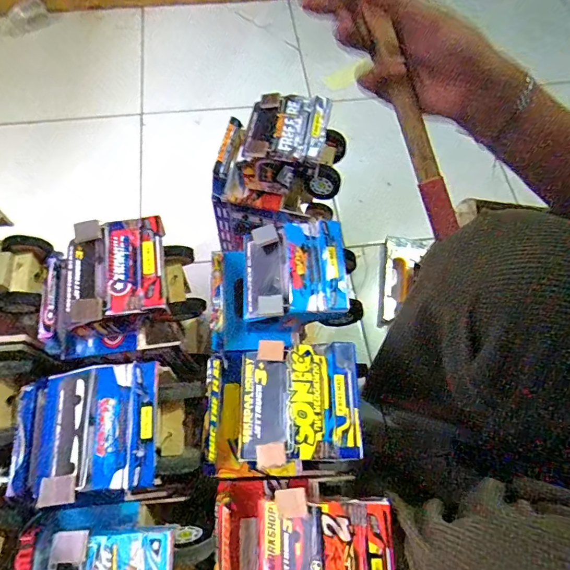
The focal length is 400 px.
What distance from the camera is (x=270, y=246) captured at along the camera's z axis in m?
0.415

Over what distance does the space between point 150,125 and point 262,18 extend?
42.3 cm

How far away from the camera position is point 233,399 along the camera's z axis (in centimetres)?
43.2

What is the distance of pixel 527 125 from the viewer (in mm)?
348

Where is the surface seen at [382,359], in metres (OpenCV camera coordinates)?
(0.153, 0.118, 0.622)

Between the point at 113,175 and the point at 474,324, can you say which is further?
the point at 113,175

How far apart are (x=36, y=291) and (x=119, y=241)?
11.4 centimetres

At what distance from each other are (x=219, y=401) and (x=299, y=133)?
1.030ft

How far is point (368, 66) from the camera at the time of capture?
0.323 m

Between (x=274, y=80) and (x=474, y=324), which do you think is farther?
(x=274, y=80)

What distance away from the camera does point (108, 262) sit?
38.7cm

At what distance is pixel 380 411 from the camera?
64.3cm

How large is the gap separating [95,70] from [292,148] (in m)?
0.911

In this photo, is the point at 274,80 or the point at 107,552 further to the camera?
the point at 274,80

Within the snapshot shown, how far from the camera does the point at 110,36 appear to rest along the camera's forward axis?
3.317ft

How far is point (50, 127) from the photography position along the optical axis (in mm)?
846

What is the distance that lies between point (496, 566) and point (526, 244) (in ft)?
1.286

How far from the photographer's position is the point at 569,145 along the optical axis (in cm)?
36.0

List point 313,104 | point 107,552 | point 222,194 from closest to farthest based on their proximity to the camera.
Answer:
point 107,552 → point 313,104 → point 222,194

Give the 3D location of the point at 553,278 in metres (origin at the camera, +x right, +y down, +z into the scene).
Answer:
(0.324, -0.008, 0.478)

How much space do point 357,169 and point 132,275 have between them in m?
0.579

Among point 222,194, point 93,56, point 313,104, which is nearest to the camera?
point 313,104

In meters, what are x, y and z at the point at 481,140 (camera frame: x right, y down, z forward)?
(0.178, -0.131, 0.360)
